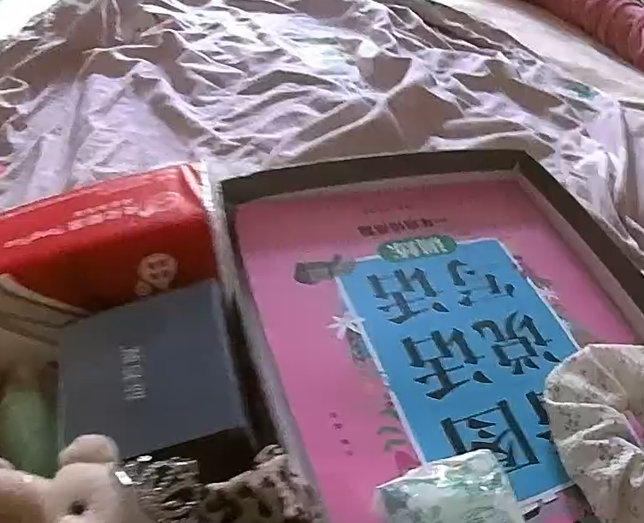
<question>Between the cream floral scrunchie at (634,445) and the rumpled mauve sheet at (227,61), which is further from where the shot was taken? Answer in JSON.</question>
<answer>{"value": "rumpled mauve sheet"}</answer>
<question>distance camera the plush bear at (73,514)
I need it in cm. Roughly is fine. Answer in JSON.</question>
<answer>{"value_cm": 14}</answer>
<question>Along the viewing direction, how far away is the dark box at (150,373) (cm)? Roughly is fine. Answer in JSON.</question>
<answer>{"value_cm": 19}</answer>
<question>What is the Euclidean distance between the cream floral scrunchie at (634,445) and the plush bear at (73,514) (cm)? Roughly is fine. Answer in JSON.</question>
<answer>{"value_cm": 23}</answer>
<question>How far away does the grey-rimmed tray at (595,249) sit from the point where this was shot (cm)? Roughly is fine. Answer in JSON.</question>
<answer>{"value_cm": 31}</answer>
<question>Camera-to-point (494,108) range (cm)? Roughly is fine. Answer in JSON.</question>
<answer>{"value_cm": 50}</answer>
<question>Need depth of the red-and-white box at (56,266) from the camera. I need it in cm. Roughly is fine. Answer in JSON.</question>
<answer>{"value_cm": 21}</answer>
